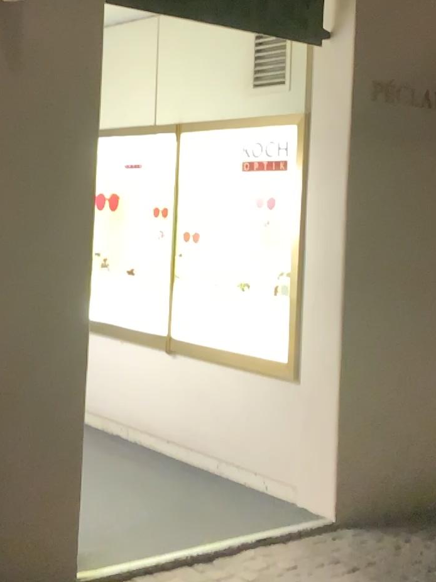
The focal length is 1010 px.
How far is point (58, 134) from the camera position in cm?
413

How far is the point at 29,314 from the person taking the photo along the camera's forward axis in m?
4.15

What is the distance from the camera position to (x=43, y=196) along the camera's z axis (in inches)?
162

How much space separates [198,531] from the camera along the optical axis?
493 centimetres

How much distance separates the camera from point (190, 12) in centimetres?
470
